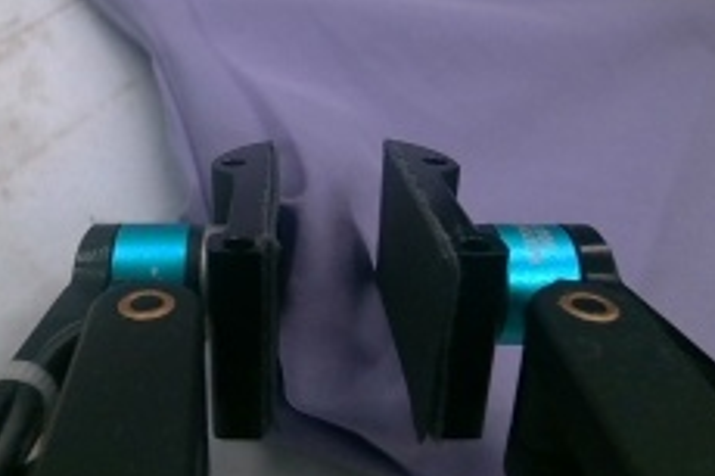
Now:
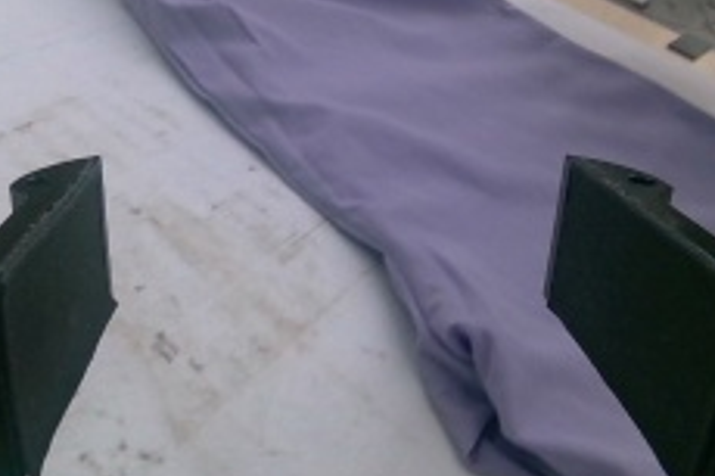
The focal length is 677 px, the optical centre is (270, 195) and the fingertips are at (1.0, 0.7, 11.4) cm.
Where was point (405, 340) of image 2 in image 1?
[170, 200]
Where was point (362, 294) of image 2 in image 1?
[113, 122]
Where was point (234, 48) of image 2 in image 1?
out of view
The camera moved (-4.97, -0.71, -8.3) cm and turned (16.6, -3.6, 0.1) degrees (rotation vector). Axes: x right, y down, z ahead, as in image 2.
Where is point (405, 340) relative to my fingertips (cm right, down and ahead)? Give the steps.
Same point in image 1: (170, 200)
Lens distortion: small
Without the rotation = (170, 200) rotated by (-16.6, 3.6, -0.1) degrees = (210, 402)
Parallax in x = 210 - 405 = -195 px
Pixels from centre = 210 - 270 = -60 px
Depth = (focal length · move right - pixels from centre · move ahead) / parallax = (677 · (-4.97) - (-60) · (-8.3)) / (-195) = (-3364.69 - 498) / (-195) = -3862.69 / (-195) = 19.8 cm
Right of the camera = (x - centre x) · depth / focal length = (405 - 270) · 19.8 / 677 = 3.9 cm
Down from the camera = (y - centre y) · depth / focal length = (340 - 195) · 19.8 / 677 = 4.2 cm
Offset = (right, down, depth) - fingertips = (3.9, 4.2, 19.8) - (1.0, 0.7, 11.4) = (2.9, 3.5, 8.4) cm
Would closing now pinch that exact spot? no
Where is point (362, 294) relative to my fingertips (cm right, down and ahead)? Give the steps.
Same point in image 1: (113, 122)
Lens distortion: small
Without the rotation = (113, 122) rotated by (-16.6, 3.6, -0.1) degrees = (156, 320)
Parallax in x = 156 - 362 = -206 px
Pixels from centre = 156 - 270 = -114 px
Depth = (focal length · move right - pixels from centre · move ahead) / parallax = (677 · (-4.97) - (-114) · (-8.3)) / (-206) = (-3364.69 - 946.2) / (-206) = -4310.89 / (-206) = 20.9 cm
Right of the camera = (x - centre x) · depth / focal length = (362 - 270) · 20.9 / 677 = 2.8 cm
Down from the camera = (y - centre y) · depth / focal length = (294 - 195) · 20.9 / 677 = 3.1 cm
Offset = (right, down, depth) - fingertips = (2.8, 3.1, 20.9) - (1.0, 0.7, 11.4) = (1.8, 2.4, 9.5) cm
Would closing now pinch that exact spot? no
